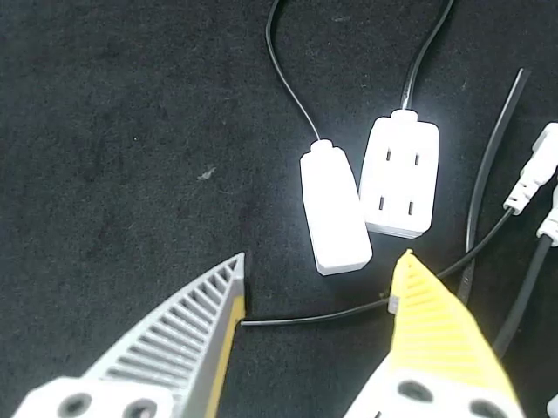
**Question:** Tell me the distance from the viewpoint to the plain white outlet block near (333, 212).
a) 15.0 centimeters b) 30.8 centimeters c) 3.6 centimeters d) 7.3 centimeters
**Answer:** a) 15.0 centimeters

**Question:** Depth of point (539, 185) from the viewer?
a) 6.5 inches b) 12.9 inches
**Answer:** a) 6.5 inches

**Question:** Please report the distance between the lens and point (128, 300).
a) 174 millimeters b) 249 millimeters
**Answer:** a) 174 millimeters

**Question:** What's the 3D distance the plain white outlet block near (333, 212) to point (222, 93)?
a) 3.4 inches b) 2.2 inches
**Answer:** a) 3.4 inches

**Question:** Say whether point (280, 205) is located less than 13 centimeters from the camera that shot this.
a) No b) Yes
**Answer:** a) No

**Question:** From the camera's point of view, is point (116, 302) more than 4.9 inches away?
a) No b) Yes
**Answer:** b) Yes

